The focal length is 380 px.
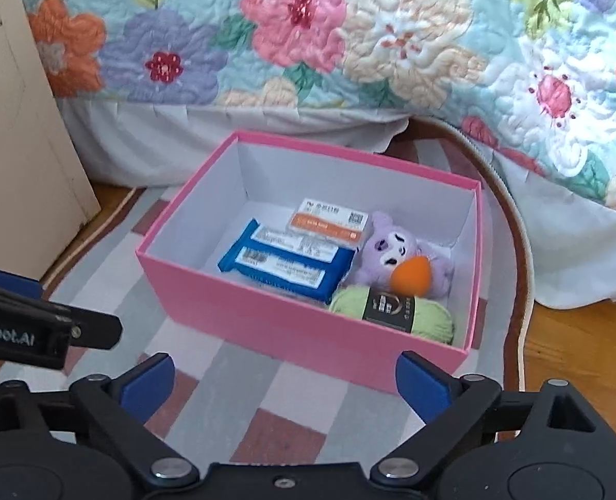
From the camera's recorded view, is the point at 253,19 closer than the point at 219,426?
No

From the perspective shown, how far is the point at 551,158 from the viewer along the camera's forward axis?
314 mm

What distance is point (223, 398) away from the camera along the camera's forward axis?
0.334m

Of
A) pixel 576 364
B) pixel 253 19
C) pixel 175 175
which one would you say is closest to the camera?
pixel 576 364

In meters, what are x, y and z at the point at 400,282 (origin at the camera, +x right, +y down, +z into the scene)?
(0.091, 0.032, 0.369)

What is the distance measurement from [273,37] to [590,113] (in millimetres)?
367

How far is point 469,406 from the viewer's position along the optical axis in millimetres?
77

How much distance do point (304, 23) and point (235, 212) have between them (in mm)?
251

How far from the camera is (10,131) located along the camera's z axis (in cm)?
32.2

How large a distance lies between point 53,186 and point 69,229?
70 mm

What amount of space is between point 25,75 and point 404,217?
1.563 ft

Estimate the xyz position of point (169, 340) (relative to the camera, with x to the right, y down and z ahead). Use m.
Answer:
(-0.143, 0.094, 0.373)

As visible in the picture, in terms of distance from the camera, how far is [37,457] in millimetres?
48

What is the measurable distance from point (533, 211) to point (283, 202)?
0.305 metres

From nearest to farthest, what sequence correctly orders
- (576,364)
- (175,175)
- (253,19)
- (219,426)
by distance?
1. (219,426)
2. (576,364)
3. (253,19)
4. (175,175)

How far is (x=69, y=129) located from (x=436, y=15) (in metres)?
0.505

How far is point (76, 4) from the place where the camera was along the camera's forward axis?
33.1cm

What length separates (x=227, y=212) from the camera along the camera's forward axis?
46.2cm

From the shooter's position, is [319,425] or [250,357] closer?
[319,425]

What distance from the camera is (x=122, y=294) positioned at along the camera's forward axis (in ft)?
1.342

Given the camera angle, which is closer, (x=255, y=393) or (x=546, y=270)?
(x=255, y=393)

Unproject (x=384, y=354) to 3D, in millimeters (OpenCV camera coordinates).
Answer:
(60, 80, 286)

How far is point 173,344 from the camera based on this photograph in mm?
370
